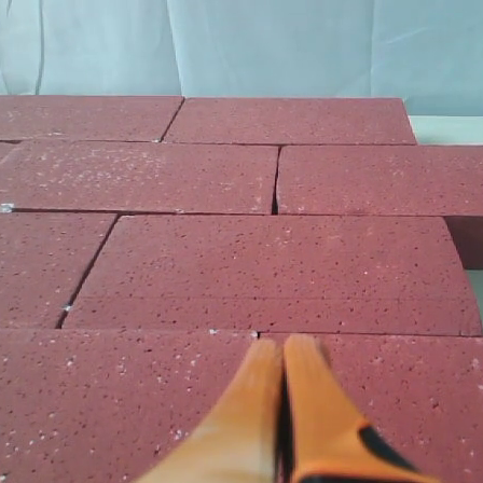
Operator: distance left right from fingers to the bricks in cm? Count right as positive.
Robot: -0.9
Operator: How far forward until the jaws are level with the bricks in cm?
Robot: 20.7
